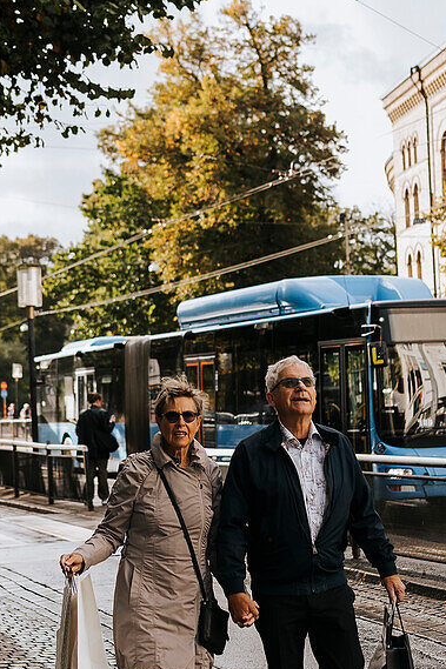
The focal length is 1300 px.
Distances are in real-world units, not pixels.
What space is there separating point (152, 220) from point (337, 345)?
115 ft

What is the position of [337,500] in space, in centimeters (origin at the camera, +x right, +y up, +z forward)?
(43, -62, 496)

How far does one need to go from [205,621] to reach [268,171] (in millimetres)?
35793

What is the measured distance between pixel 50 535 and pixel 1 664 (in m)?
8.34

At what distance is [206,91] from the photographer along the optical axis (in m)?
40.1

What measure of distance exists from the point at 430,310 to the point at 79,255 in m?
45.3

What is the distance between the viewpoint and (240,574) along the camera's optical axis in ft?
16.1

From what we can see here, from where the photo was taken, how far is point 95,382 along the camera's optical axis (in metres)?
28.7

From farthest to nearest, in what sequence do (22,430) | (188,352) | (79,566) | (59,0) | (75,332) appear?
(75,332), (22,430), (188,352), (59,0), (79,566)

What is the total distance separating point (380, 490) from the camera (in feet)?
43.1

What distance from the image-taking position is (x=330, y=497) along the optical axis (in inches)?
196

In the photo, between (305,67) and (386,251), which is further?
(386,251)

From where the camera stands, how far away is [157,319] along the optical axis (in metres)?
51.1

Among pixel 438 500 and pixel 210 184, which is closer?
pixel 438 500

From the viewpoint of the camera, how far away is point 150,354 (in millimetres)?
25695

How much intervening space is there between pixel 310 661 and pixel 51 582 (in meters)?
4.40

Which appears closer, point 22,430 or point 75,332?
point 22,430

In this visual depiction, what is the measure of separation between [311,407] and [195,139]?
117ft

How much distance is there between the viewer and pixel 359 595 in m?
11.1

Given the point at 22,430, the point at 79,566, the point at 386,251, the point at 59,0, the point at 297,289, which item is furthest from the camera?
the point at 386,251

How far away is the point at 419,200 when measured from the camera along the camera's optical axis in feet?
204

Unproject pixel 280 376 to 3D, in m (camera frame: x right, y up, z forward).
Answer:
(0.22, -0.16, 4.97)

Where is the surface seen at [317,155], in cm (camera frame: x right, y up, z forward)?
(298, 565, 4084)
